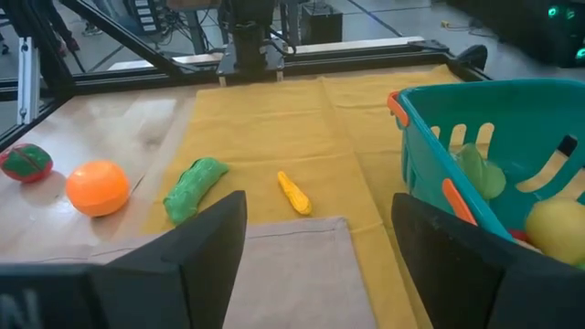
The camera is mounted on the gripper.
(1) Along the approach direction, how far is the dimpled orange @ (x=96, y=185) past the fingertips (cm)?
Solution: 15.8
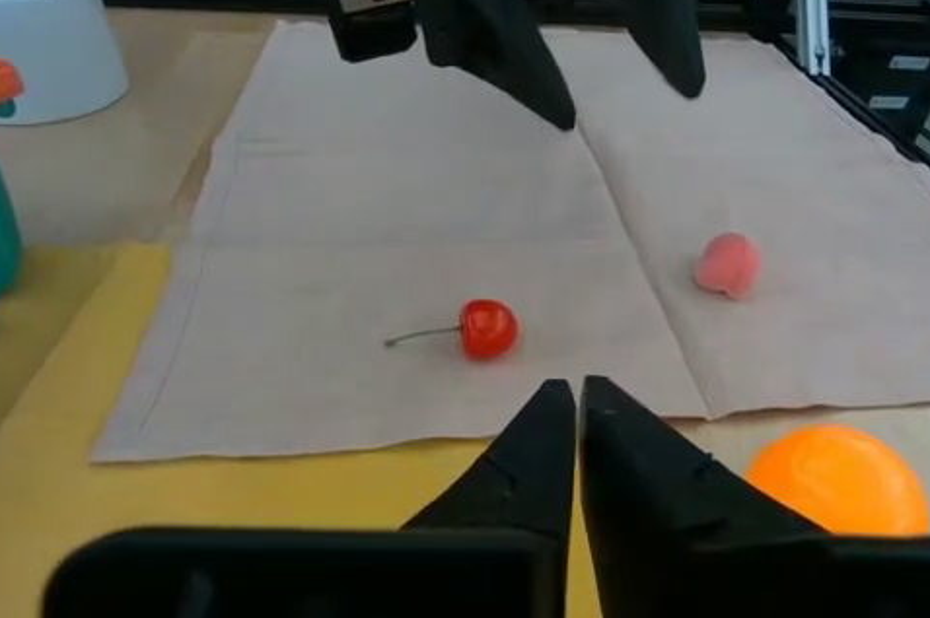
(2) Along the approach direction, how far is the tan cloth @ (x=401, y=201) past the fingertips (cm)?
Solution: 25.1
